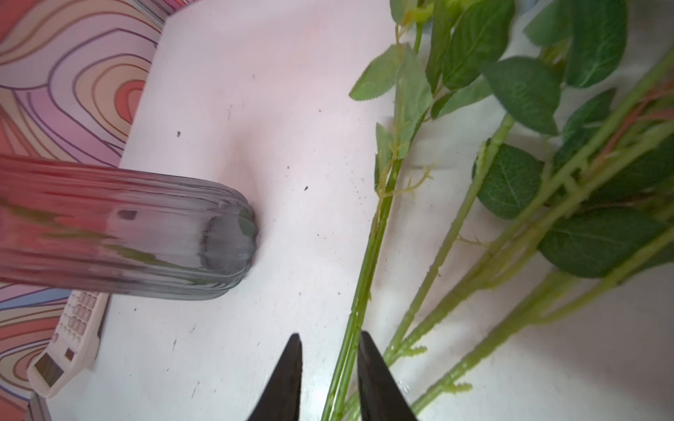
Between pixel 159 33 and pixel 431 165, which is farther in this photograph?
pixel 159 33

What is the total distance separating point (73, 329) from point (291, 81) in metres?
0.469

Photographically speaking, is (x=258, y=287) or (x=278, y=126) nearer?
(x=258, y=287)

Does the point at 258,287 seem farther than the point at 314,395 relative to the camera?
Yes

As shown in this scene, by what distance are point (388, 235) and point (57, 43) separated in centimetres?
63.7

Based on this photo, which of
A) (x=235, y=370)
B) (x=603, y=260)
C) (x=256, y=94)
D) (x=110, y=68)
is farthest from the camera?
(x=110, y=68)

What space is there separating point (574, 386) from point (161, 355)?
0.354 metres

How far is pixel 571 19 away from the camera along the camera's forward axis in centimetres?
9.8

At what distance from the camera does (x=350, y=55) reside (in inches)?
8.67

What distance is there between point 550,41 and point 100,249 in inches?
9.73

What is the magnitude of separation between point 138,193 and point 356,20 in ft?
0.751

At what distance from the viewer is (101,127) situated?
1.491 feet

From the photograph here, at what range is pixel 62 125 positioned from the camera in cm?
40.9

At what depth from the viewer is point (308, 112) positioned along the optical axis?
23.1 centimetres

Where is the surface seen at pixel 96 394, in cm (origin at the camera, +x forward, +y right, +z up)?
(31.6, -33.4, -23.9)

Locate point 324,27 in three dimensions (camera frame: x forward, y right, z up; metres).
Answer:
(0.243, -0.013, 0.175)

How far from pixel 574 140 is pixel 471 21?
0.090m

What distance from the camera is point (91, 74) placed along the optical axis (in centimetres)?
43.0

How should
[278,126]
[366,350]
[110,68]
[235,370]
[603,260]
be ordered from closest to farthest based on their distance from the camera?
[366,350] < [603,260] < [235,370] < [278,126] < [110,68]

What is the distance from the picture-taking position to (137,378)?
0.278m

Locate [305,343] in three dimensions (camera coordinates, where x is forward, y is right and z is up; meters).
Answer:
(0.184, -0.024, -0.095)

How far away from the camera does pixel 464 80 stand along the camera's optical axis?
0.155 meters

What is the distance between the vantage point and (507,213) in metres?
0.124
